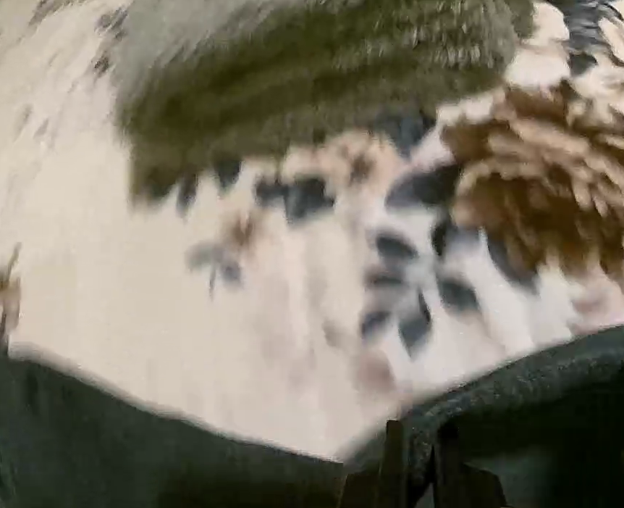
Report the depth value at the spot at (241,27). Measure in centimeters. Roughly is fine.
26 cm
How far off is the floral bed cover at pixel (160,275) from whoever took this picture, in centimeters? Roughly is fine.
31 cm
Distance of the spot at (528,310) from the lens, in centimeters? Roughly is fine.
25 cm
Estimate, in the real 3D scene, the distance from the floral bed cover at pixel (160,275) to the spot at (528,310). Measure in centimeters. Roughly is fine.
25 cm
How far is it from the spot at (565,68) over to the spot at (241,27), in centimeters? Roughly is fine.
26 cm
How far does the camera sit from the spot at (116,380), in centimeters? Roughly is fine.
29 cm
